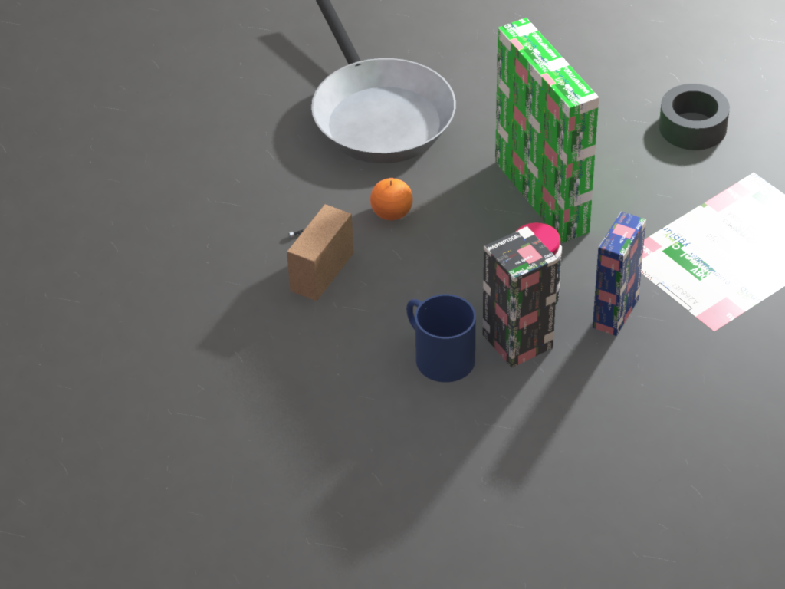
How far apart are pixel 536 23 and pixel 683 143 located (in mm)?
404

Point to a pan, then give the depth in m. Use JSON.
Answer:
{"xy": [380, 103], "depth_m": 3.382}

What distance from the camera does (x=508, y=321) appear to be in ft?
9.541

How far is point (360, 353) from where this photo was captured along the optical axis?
299.5 cm

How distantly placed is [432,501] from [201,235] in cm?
64.7

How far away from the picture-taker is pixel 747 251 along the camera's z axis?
312.5 centimetres

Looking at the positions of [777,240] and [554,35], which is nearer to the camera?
[777,240]

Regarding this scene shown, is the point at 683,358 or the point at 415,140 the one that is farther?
the point at 415,140

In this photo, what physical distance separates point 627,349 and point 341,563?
57.1 cm

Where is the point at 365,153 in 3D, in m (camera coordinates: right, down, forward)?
(-0.044, -0.230, 3.246)

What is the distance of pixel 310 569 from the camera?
2722mm

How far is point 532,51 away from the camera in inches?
119.53

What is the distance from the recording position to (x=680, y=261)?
10.211 ft

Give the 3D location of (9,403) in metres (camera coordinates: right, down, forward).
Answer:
(-0.564, 0.160, 2.942)

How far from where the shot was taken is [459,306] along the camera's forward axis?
294.9cm

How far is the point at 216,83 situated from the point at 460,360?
2.607 ft

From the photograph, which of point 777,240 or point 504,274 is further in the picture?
point 777,240

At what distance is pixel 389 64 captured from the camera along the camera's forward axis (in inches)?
133.90
